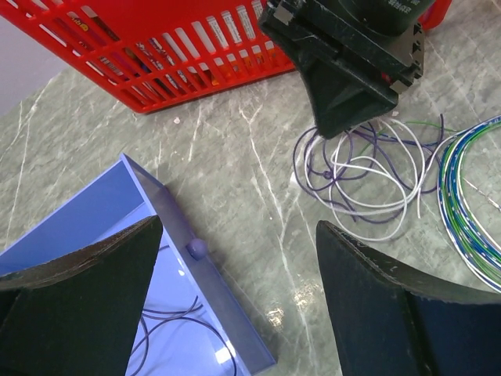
Prompt: What is the Euclidean distance from the gripper fingertips to the smooth blue plastic tray at (x=196, y=290)? [centimeters] Reply in plain English.
Response: Distance from the fingertips to the smooth blue plastic tray at (x=196, y=290): 9.2 centimeters.

Prompt: How far should you strafe to line up with the red lattice basket at (x=156, y=63)? [centimeters] Use a full sentence.
Response: In the left-right direction, the red lattice basket at (x=156, y=63) is displaced from the claw by 9.9 centimeters left.

Prompt: how far in front of the tool tip is the red lattice basket at (x=156, y=63), along the approach
[centimeters] Use a full sentence.
Response: In the gripper's forward direction, the gap from the tips to the red lattice basket at (x=156, y=63) measures 23.8 centimeters.

